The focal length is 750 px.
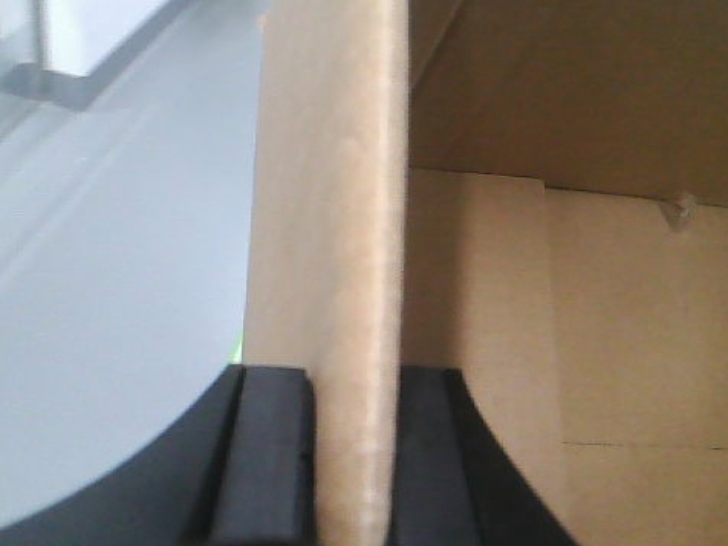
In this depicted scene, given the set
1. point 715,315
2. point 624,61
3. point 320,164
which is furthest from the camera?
point 715,315

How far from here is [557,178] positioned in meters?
0.381

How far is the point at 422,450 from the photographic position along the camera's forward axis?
9.4cm

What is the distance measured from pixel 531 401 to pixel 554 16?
165 millimetres

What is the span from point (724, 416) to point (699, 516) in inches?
1.96

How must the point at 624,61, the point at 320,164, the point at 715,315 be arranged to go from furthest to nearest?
the point at 715,315 > the point at 624,61 > the point at 320,164

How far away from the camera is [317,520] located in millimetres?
88

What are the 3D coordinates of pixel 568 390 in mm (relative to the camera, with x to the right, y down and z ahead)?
(92, 53, 352)

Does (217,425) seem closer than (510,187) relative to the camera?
Yes

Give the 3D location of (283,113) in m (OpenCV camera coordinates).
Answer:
(-0.021, -0.041, 0.194)

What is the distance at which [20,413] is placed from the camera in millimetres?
1117

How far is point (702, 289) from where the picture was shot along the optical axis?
15.38 inches

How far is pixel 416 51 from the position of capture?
0.289 metres

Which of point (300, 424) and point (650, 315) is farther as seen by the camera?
point (650, 315)

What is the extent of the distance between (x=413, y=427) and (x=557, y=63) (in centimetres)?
23.5

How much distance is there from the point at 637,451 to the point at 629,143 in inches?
5.51

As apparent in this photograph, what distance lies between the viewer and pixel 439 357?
0.342 m

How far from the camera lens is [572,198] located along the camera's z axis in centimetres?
39.3

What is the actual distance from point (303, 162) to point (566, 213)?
0.878 ft

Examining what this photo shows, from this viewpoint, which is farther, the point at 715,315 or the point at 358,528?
the point at 715,315

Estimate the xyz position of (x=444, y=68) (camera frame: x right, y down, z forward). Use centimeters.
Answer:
(3.1, -8.1, 29.6)

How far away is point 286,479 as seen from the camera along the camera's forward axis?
0.289 ft

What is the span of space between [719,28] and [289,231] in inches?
7.98
